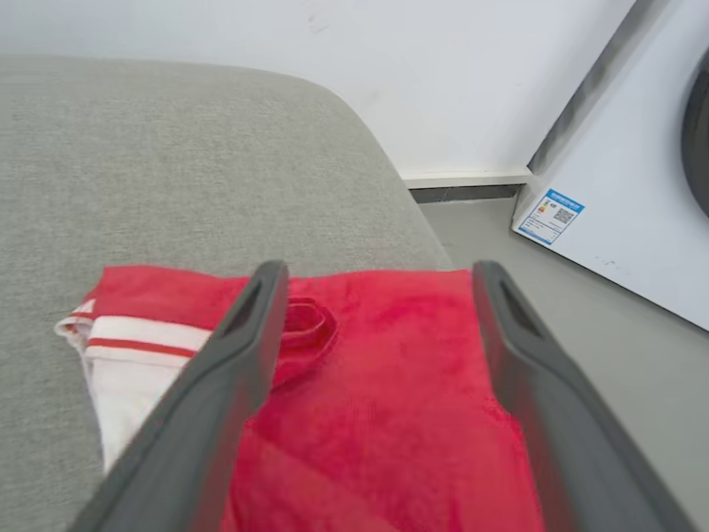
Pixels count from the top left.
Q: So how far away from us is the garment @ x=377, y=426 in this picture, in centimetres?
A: 18 cm
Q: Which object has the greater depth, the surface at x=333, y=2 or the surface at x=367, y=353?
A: The surface at x=333, y=2
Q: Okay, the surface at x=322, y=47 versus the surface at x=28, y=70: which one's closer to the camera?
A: The surface at x=28, y=70
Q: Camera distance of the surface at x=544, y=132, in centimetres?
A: 78 cm
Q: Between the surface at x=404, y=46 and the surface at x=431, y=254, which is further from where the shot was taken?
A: The surface at x=404, y=46
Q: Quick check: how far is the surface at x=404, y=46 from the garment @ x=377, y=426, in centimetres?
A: 54 cm
